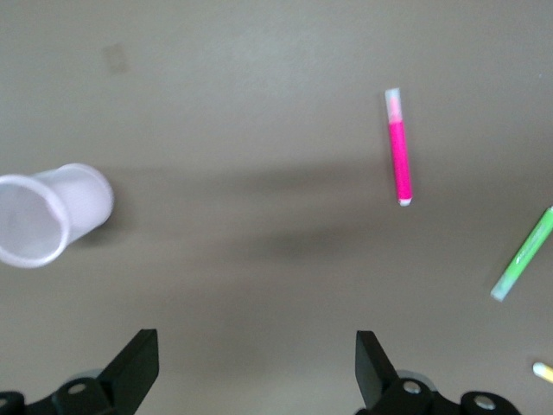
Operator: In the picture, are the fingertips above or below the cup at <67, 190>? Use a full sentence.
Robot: In the picture, the fingertips are below the cup at <67, 190>.
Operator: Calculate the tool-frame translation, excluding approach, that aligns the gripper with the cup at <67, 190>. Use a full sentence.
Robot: To center the cup at <67, 190> on the tool axis, the gripper moves 0.208 metres left and 0.068 metres up.
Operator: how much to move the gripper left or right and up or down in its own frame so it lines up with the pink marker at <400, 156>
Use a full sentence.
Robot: The in-plane displacement from the gripper axis to the pink marker at <400, 156> amounts to 0.147 metres right and 0.105 metres up.
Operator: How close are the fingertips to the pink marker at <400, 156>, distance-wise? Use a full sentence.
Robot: Right now, the pink marker at <400, 156> is 0.286 metres from the gripper tips.
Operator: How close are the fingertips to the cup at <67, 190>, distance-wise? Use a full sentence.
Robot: Right now, the cup at <67, 190> is 0.287 metres from the gripper tips.
